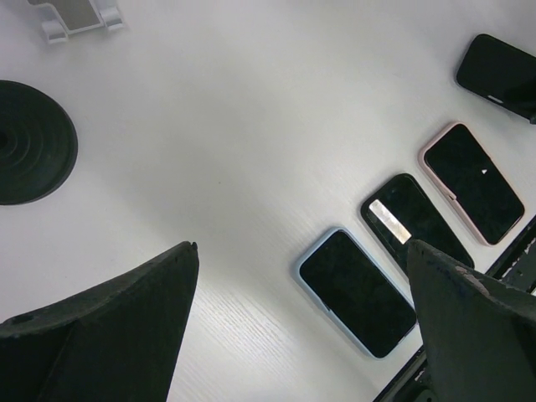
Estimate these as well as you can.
Would moving the gripper 100 millimetres in its pointing direction leave it still before the black-cased phone located at (414, 222)? -> yep
Give the along-axis distance from the fingertip plane to the pale-blue-cased phone located at (355, 293). Roughly is fine. Write numbers in words. -> ninety-three millimetres
In this picture, the pale-blue-cased phone located at (355, 293) is left of the gripper or right? -> right
